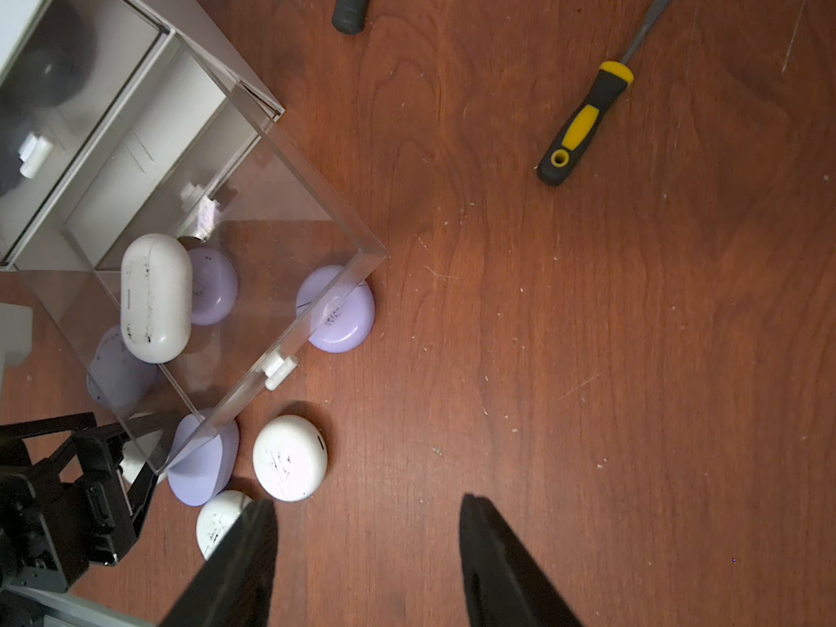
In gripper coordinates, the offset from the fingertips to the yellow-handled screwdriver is 4.6 inches right, 3.3 inches up and 6.5 inches forward.
